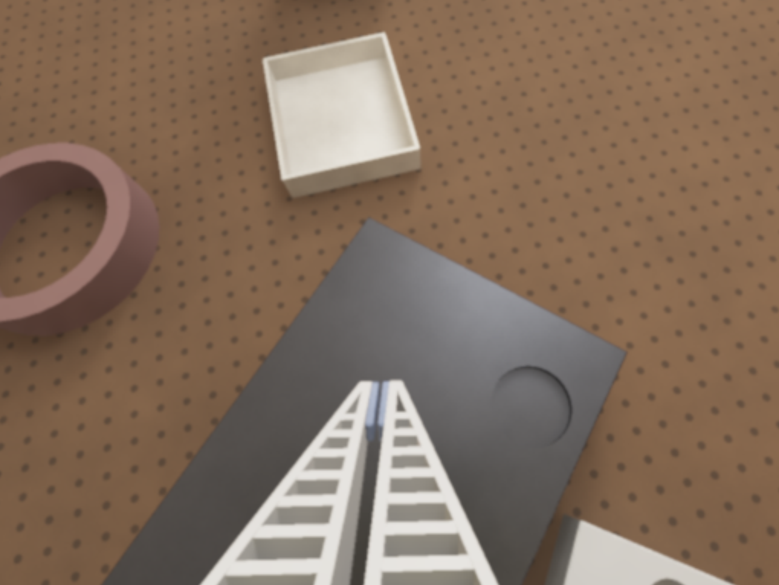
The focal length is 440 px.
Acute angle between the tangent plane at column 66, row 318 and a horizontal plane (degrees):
90°
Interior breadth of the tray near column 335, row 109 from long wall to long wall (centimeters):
6.9 centimeters
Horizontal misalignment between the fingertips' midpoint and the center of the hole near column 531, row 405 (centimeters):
4.9 centimeters
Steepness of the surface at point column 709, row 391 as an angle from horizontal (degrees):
0°
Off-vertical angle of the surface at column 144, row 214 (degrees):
0°
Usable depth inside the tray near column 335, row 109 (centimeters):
1.5 centimeters
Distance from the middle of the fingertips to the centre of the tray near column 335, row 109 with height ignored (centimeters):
17.5 centimeters
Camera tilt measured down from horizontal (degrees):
68°
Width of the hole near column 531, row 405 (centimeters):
3.0 centimeters
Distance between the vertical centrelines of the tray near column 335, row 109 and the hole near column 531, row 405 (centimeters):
18.9 centimeters
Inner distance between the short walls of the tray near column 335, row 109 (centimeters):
8.3 centimeters
